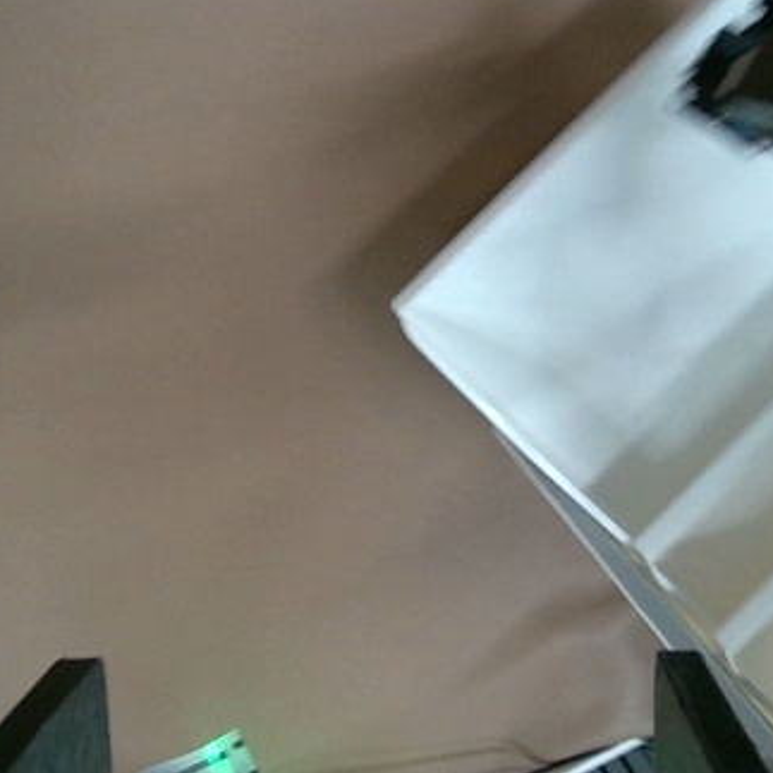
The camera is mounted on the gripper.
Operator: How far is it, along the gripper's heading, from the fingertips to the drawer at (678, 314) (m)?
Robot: 0.354 m.
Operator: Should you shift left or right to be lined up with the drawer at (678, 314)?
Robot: Right.
